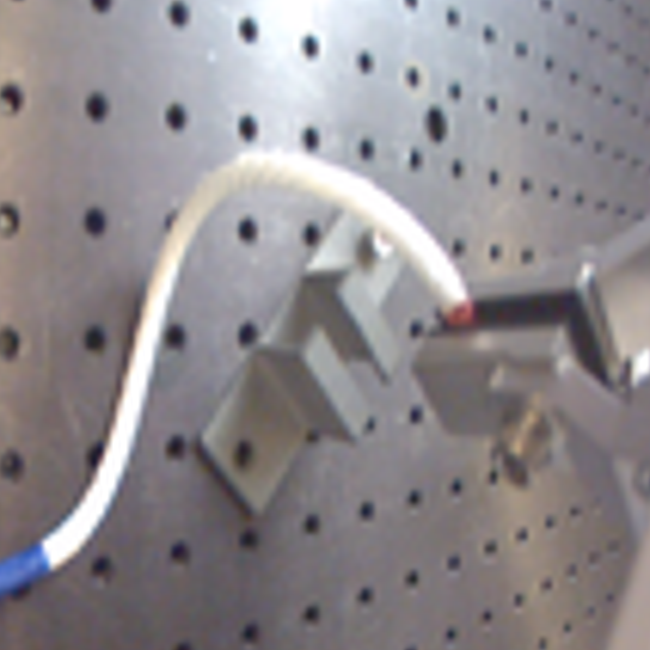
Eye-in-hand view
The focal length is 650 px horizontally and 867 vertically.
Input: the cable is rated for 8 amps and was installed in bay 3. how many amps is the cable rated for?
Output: 8 amps
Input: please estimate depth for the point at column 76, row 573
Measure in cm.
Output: 16.4 cm
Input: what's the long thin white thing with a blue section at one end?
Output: it looks like a cable or flexible tube.
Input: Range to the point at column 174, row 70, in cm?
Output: 18.1 cm
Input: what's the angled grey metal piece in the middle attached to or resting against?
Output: the metal board full of holes
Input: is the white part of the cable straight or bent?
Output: it's bent into a big curve.
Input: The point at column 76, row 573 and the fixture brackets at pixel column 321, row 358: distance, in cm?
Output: 8.3 cm
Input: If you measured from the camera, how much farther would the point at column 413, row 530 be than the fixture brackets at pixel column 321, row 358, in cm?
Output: 6.3 cm
